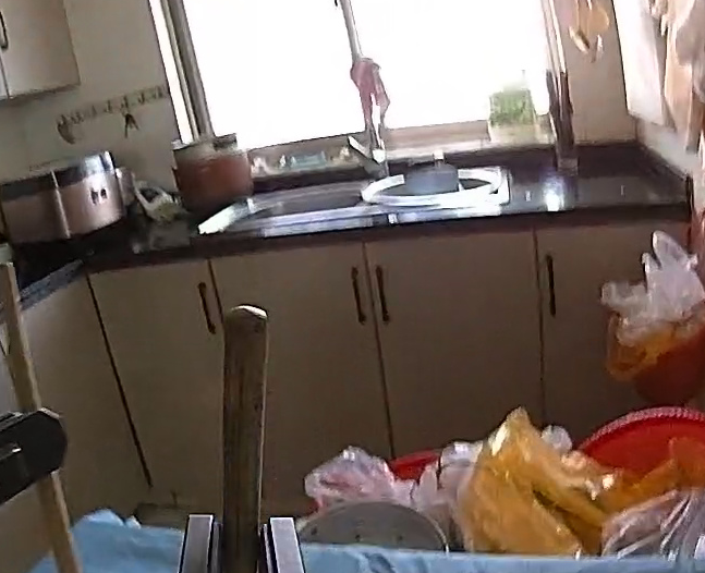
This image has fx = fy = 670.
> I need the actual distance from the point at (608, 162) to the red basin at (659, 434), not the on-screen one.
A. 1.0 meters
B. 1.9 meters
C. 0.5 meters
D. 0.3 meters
A
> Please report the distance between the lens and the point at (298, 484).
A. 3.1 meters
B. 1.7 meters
B
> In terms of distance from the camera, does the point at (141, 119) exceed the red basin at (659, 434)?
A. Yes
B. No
A
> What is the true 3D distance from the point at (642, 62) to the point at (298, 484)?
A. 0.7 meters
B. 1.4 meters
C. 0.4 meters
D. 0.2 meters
B
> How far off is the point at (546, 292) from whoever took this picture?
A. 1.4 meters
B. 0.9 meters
A
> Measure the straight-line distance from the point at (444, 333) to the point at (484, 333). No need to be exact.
0.1 meters
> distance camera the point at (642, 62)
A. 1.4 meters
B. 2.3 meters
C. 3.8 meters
A
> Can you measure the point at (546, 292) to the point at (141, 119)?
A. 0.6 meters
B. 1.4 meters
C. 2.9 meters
B
